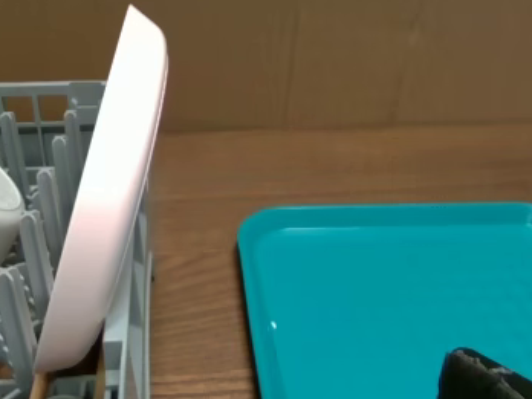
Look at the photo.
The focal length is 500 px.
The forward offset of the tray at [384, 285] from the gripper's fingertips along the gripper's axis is 23.1 centimetres.
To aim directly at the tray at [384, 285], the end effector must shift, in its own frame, down.
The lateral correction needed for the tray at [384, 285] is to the right.
